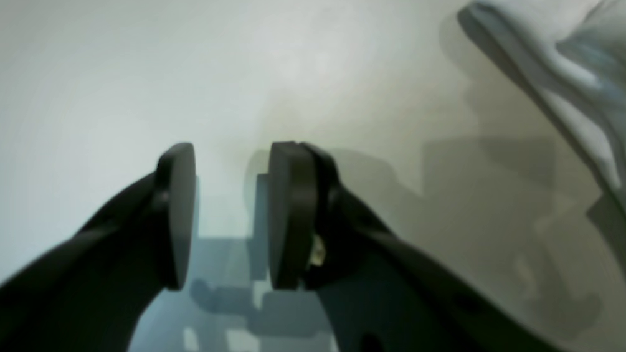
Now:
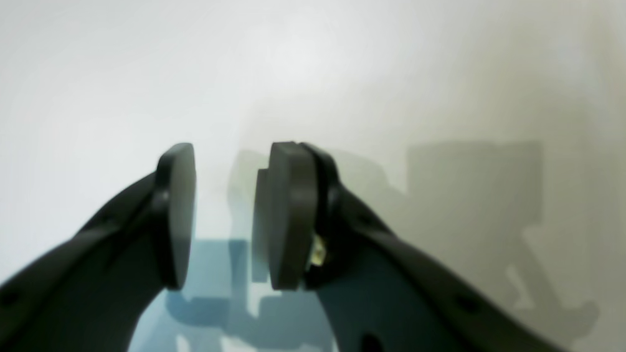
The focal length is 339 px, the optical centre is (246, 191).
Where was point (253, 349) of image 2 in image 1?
[258, 339]
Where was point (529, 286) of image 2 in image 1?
[536, 283]
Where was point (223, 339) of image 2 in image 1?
[228, 331]
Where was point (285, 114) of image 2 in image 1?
[294, 109]
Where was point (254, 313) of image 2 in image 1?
[258, 307]
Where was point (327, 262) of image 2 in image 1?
on the gripper
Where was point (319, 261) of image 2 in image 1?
on the gripper
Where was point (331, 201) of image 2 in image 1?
on the gripper
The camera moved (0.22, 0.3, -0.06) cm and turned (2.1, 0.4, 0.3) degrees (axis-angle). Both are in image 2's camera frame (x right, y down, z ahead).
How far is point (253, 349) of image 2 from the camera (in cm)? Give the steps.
In image 1: (258, 339)
Lens distortion: small
Corrected for the turn = (258, 339) rotated by (-2.1, -0.4, -0.3) degrees = (257, 354)
Disparity in y = 354 - 349 = 5 px, too small to triangulate
Estimated depth ≈ 14.3 cm
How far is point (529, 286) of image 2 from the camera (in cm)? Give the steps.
In image 1: (536, 283)
Lens distortion: small
Corrected for the turn = (536, 283) rotated by (-2.1, -0.4, -0.3) degrees = (535, 294)
Disparity in y = 294 - 286 = 8 px, too small to triangulate
Estimated depth ≈ 13.4 cm
